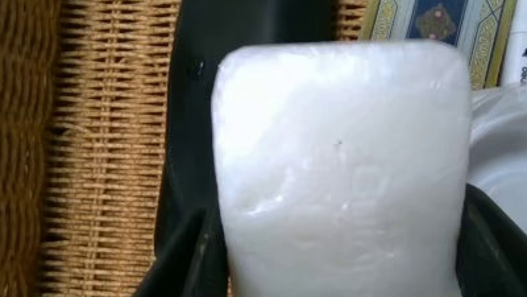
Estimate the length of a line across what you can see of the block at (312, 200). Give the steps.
True size ≈ 6.0 cm
Endpoints: (219, 203), (464, 196)
Apparent size = √((464 − 219)² + (203 − 196)²) = 245 px
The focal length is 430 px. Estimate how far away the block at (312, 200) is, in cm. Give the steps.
Depth = focal length × true size ÷ apparent size = 430 × 6.0 ÷ 245 = 10.5 cm
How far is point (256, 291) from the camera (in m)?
0.110
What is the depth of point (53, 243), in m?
0.207
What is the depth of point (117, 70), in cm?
21.5
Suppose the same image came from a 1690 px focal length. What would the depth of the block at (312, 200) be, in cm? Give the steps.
Depth = focal length × true size ÷ apparent size = 1690 × 6.0 ÷ 245 = 41.4 cm
